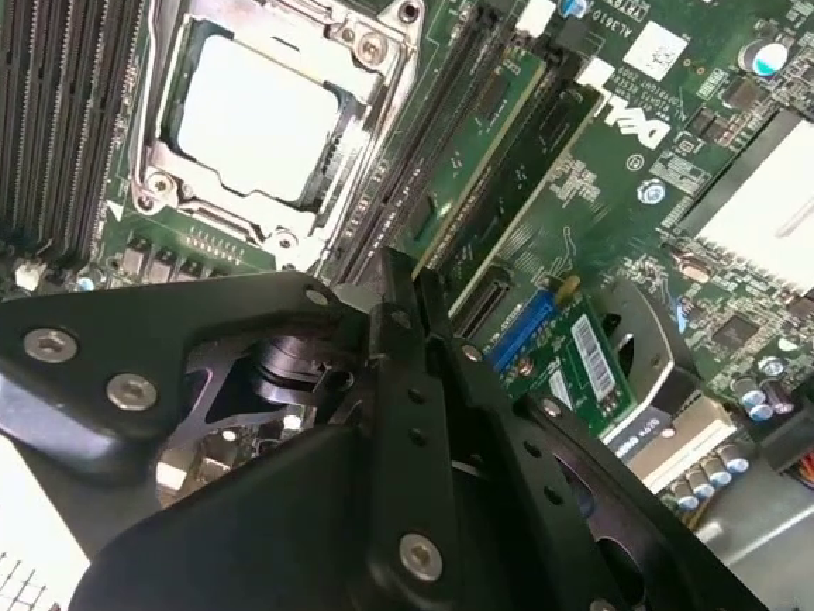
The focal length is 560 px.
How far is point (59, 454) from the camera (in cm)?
7.0
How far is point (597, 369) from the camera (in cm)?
15.3
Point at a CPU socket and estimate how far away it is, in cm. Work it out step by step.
Pixel: (276, 86)
Endpoints: (140, 104), (388, 135)
Apparent size = √((388 − 140)² + (135 − 104)²) = 250 px
Real size ≈ 7.9 cm
Depth = focal length × real size ÷ apparent size = 560 × 7.9 ÷ 250 = 17.7 cm
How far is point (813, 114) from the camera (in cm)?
15.9
